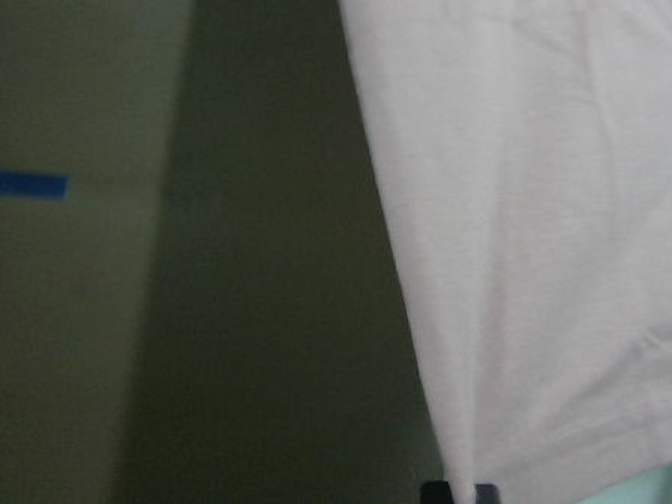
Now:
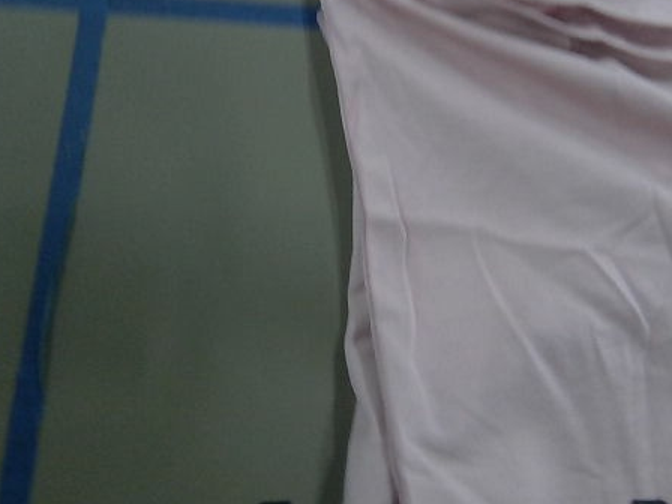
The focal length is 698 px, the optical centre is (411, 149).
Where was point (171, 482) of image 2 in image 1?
out of view
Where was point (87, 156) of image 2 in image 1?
out of view
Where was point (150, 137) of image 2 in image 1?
out of view
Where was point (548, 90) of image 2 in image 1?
out of view
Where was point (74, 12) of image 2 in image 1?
out of view
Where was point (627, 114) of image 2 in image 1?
out of view
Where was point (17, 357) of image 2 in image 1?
out of view
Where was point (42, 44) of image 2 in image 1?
out of view
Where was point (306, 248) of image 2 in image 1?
out of view
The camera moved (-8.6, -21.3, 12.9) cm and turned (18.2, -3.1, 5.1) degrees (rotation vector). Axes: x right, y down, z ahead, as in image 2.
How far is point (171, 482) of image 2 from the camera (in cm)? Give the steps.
Same point in image 1: out of view, so can't triangulate
Depth by eye ~ 22.2 cm
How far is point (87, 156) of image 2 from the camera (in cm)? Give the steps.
Same point in image 1: out of view, so can't triangulate
Depth by eye ~ 24.5 cm
